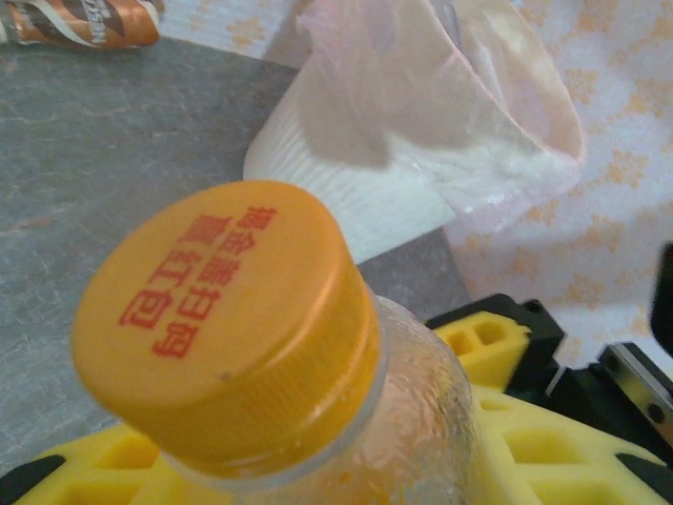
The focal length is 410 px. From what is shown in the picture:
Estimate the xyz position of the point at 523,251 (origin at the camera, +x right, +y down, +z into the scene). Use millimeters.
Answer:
(320, -3, 688)

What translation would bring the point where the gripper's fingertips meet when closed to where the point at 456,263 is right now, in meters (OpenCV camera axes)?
(0.235, -0.016, 0.685)

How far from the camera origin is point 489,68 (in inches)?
19.42

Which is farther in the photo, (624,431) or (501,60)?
(501,60)

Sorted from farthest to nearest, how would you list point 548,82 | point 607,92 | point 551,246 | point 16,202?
1. point 551,246
2. point 607,92
3. point 548,82
4. point 16,202

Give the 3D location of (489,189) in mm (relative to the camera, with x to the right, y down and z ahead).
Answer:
(136, -55, 355)

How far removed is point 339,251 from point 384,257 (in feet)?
1.88

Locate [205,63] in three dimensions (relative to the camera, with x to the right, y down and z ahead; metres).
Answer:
(-0.170, -0.256, 0.554)

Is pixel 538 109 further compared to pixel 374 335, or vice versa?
pixel 538 109

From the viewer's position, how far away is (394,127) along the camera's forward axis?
31.7cm

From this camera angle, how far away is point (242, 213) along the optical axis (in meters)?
0.06

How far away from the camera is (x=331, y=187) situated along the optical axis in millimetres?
408

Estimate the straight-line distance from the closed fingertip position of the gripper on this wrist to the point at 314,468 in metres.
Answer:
0.04

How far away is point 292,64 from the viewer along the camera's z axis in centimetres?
66.7

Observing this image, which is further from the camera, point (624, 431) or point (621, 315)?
point (621, 315)

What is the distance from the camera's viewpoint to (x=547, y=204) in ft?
2.15

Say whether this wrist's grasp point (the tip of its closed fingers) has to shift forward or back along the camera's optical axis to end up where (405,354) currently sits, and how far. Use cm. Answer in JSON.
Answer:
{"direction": "back", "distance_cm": 2.8}

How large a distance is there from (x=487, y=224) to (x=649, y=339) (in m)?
0.36

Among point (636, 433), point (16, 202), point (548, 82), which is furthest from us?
point (548, 82)

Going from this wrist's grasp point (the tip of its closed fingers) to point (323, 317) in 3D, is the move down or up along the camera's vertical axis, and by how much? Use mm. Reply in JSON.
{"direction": "up", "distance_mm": 27}

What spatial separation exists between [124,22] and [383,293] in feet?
1.46

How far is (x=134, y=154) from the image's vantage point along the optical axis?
0.43 metres

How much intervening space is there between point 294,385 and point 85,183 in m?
0.42

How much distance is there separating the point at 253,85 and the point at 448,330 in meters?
0.54

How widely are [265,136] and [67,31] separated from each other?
21.4cm

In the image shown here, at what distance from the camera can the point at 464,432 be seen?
0.06 m

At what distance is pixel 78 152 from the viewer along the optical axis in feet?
1.31
